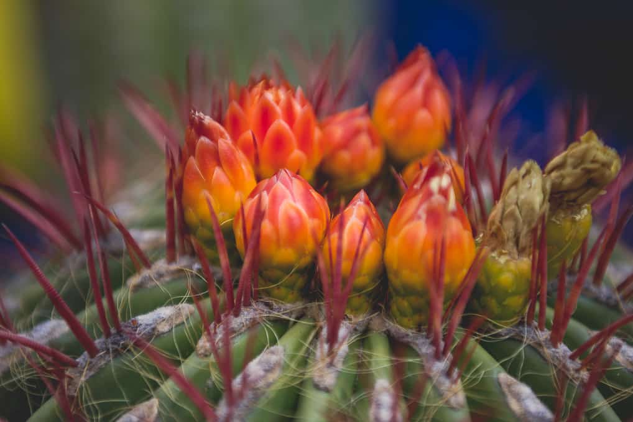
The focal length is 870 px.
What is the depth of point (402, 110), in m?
0.254
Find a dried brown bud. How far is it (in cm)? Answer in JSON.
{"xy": [518, 211], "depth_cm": 20.3}
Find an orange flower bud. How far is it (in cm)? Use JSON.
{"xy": [425, 244], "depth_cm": 20.2}
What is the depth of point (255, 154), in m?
0.229
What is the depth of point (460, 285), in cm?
20.7
